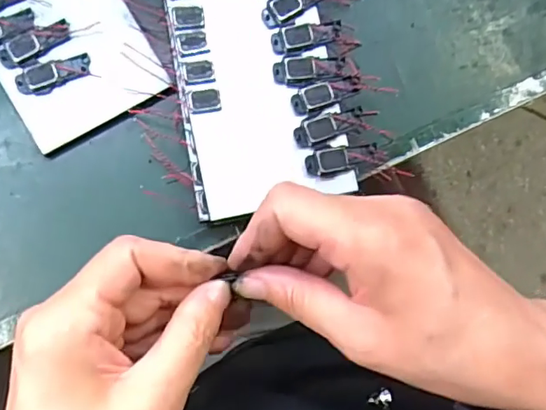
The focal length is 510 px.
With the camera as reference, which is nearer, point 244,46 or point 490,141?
point 244,46

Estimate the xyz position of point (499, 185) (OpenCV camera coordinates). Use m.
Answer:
(0.472, -0.040, 1.060)

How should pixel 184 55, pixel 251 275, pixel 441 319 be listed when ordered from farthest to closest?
pixel 184 55 > pixel 251 275 > pixel 441 319

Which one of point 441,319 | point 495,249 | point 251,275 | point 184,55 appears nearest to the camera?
point 441,319

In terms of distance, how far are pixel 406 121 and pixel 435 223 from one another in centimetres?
11.9

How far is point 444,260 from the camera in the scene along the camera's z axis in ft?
0.627

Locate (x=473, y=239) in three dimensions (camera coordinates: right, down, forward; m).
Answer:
(0.404, 0.070, 1.024)

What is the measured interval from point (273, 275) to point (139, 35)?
0.525 ft

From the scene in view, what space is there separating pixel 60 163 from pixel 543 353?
250 mm

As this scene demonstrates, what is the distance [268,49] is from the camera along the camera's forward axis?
0.914ft

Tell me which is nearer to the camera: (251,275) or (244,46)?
(251,275)

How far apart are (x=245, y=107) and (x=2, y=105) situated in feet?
0.434

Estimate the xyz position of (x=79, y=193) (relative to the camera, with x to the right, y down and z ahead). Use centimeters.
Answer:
(-10.7, -0.6, 28.1)

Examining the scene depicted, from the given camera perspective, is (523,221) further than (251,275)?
Yes

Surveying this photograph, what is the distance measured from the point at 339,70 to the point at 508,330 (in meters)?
0.159

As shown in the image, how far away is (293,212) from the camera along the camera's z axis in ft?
0.652

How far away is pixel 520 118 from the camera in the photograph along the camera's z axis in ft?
3.560

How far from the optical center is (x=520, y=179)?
41.73 inches

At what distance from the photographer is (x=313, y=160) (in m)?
0.271

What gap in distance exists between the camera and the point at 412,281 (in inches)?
7.34

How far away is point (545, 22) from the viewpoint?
0.325 m

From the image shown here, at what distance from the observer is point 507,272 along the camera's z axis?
105.5 centimetres

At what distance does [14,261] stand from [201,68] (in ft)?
0.470
